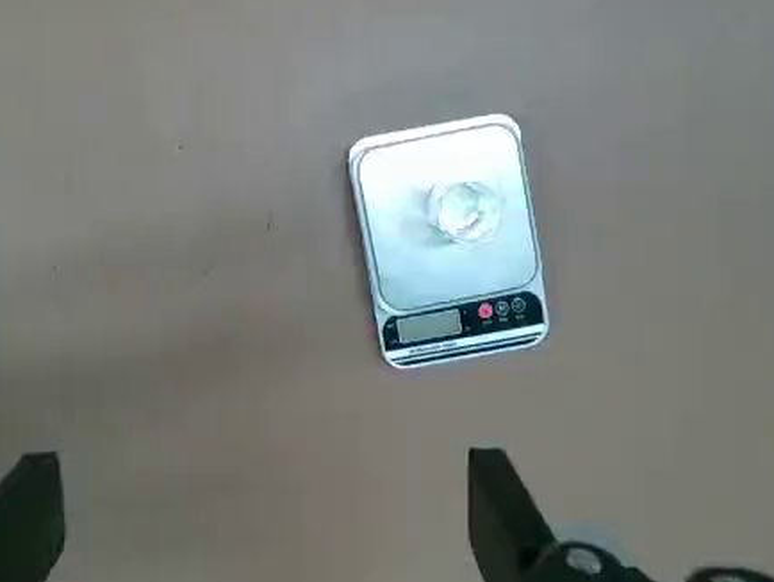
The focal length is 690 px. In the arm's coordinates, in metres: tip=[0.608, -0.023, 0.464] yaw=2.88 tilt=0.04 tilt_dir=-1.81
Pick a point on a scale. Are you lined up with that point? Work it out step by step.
Scale: pixel (443, 200)
Where the gripper would land: (301, 237)
Offset right in the picture ≈ 0.117 m
Offset up in the picture ≈ 0.034 m
Picture right, in the arm's axes = (cos(yaw), sin(yaw)) = (cos(2.88), sin(2.88)) = (-0.966, 0.259)
Picture up, in the arm's axes = (-sin(yaw), cos(yaw)) = (-0.259, -0.966)
Move = offset right × picture right + offset up × picture up = 0.117 × (-0.966, 0.259) + 0.034 × (-0.259, -0.966) = (-0.122, -0.003) m
New position = tip + move = (0.608, -0.023) + (-0.122, -0.003) = (0.486, -0.026) m
Length of the move = √((-0.122)² + (-0.003)²) = 0.122 m
Lined up (within 0.02 m)? 0.122 ≥ 0.02, so no
